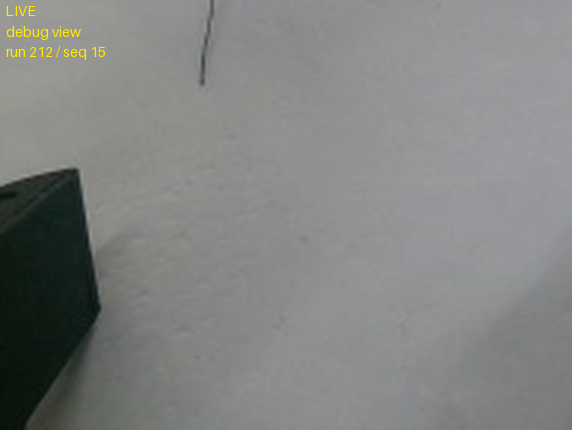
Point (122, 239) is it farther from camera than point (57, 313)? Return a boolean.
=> True
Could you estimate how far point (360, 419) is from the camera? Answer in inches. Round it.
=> 4 in.
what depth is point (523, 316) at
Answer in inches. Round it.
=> 4 in.
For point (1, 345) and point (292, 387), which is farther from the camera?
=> Point (292, 387).
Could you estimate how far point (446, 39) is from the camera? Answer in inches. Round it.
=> 5 in.
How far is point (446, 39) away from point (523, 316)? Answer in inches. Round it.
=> 2 in.
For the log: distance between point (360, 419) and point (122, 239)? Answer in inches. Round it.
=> 2 in.
